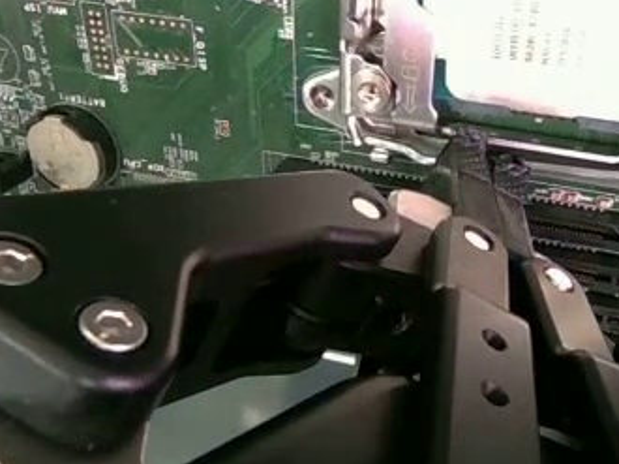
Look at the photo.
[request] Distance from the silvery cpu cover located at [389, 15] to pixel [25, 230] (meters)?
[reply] I'd say 0.085 m.
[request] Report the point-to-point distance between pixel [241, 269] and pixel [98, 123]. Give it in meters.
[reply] ~0.110 m
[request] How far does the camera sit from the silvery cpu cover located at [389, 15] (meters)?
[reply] I'd estimate 0.140 m.
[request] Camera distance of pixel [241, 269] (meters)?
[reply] The depth is 0.093 m.
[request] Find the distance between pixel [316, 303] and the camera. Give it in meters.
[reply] It's roughly 0.107 m from the lens.
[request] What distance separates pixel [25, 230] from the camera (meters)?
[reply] Depth: 0.081 m.
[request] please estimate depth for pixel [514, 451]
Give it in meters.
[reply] Estimated at 0.072 m.
